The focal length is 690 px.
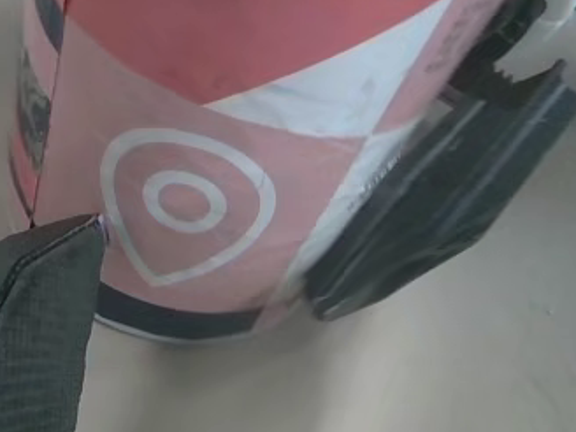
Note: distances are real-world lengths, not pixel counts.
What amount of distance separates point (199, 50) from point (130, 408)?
0.065 meters

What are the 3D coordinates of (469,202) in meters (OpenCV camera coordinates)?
(0.033, -0.002, 0.125)

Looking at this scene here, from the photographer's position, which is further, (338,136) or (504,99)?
(504,99)

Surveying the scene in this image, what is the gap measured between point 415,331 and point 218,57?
90 millimetres

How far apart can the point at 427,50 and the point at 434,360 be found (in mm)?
81

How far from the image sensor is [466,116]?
13.4 centimetres

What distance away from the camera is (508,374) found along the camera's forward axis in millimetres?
154

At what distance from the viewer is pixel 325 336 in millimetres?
143

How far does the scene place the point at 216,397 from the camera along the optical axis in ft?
0.411

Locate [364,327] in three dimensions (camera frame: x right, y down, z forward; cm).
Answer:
(1.6, 2.4, 14.8)

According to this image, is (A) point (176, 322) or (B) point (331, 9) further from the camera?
(A) point (176, 322)

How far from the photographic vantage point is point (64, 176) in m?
0.107

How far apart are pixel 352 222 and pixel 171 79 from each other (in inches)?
2.00

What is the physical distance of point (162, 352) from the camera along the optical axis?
127 mm

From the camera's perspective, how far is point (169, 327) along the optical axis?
125 mm

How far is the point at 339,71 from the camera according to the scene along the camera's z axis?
86 mm

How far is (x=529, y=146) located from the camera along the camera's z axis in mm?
130

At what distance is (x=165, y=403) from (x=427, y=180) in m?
0.062

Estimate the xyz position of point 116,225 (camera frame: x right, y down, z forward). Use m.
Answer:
(-0.027, 0.001, 0.108)

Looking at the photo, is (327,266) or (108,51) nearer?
(108,51)

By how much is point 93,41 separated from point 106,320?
5.6 cm
